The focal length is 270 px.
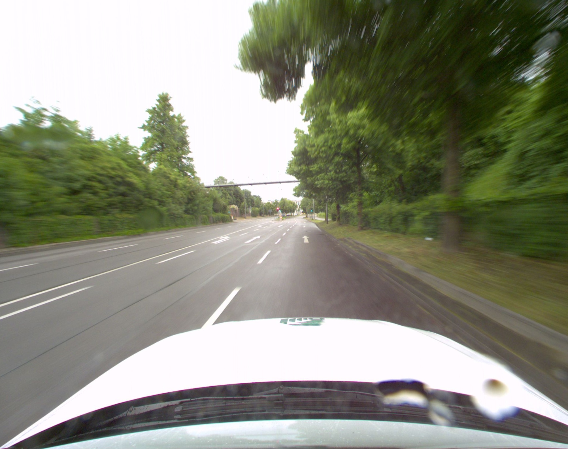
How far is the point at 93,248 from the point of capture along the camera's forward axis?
14350mm

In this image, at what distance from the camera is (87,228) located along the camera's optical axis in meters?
17.2

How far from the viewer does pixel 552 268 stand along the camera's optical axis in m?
4.26

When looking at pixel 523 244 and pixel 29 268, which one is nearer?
pixel 523 244

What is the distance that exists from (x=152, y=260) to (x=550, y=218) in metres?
10.7

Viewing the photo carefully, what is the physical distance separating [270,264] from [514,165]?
491 inches

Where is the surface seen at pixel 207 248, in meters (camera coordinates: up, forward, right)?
(-1.11, 13.30, -3.58)

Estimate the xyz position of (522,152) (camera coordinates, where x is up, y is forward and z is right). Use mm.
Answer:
(3286, 12013, 11092)

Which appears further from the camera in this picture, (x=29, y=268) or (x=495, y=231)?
(x=29, y=268)

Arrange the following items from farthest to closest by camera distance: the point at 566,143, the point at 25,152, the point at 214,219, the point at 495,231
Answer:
the point at 214,219
the point at 25,152
the point at 566,143
the point at 495,231

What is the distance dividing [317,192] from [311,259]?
68.7ft

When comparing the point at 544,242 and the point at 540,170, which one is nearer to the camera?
the point at 544,242

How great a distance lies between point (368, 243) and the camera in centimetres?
1108

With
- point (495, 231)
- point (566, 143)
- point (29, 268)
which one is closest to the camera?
point (495, 231)

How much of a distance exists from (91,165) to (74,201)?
362 centimetres

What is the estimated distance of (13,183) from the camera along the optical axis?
1247 cm

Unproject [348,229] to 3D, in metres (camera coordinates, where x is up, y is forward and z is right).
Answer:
(-0.33, 18.08, 4.37)

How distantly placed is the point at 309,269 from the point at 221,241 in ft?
33.7

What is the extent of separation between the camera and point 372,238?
40.2ft

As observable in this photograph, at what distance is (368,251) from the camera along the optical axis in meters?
9.81

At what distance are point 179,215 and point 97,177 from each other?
12.3m

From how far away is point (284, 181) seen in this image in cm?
4524

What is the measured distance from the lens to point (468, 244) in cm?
691
